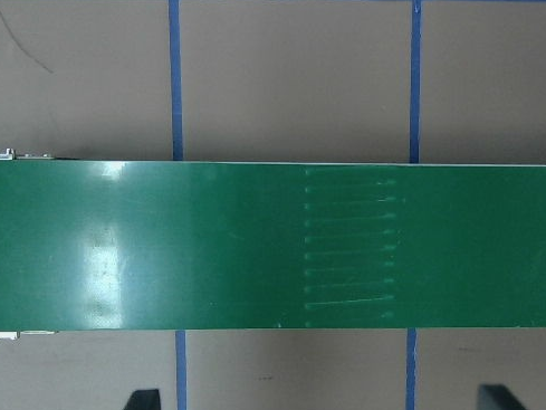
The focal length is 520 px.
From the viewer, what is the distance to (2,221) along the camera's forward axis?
0.448 m

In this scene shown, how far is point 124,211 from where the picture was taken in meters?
0.453

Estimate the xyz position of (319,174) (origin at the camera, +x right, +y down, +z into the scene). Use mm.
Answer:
(41, -27, 457)

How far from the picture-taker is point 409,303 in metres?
0.467

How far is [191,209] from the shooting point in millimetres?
455

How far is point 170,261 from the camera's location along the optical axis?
45.7 cm

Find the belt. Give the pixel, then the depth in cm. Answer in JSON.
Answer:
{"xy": [271, 246], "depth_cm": 45.9}

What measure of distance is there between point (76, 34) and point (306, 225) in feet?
0.966

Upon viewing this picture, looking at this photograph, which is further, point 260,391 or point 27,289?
point 260,391

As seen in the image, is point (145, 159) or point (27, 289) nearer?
point (27, 289)

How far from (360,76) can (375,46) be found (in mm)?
34

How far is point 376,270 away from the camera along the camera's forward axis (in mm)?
464

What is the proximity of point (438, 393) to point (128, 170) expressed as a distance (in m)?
0.392

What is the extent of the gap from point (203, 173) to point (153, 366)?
0.715 feet

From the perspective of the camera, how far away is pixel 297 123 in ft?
1.722

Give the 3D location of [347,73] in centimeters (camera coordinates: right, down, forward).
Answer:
(7.6, -13.4, 52.4)

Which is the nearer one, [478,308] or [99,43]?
[478,308]

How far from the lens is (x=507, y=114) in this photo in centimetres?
53.5
